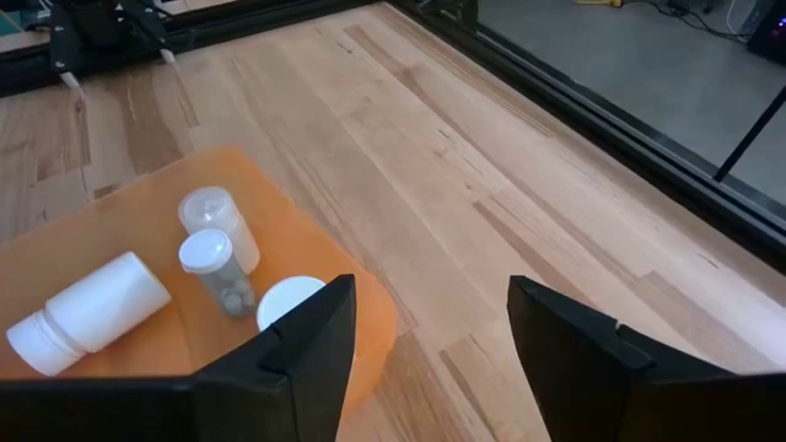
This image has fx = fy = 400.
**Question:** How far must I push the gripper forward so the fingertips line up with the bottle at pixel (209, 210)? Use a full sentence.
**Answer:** Projected onto the approach axis, the distance from the fingertips to the bottle at pixel (209, 210) comes to 12.7 cm.

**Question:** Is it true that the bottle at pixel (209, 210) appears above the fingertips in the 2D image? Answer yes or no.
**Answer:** Yes.

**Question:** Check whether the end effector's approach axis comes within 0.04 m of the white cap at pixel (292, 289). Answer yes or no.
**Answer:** no

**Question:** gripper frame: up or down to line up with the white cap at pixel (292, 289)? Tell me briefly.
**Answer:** It's down.

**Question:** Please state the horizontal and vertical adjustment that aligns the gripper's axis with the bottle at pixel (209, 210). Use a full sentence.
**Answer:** It's 12.4 cm to the left and 2.0 cm down in the gripper's frame.

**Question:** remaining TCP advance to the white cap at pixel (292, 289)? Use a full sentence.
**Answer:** Measured along the approach axis, the fingertips are short of the white cap at pixel (292, 289) by 6.7 cm.

